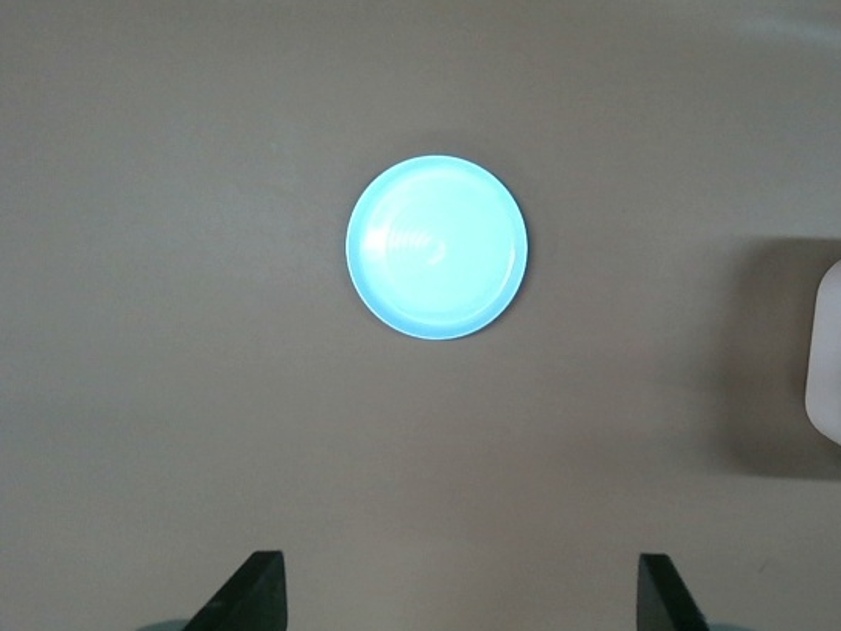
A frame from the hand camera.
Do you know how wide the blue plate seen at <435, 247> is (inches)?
approx. 7.3in
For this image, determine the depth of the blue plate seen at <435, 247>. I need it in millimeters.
approx. 619mm
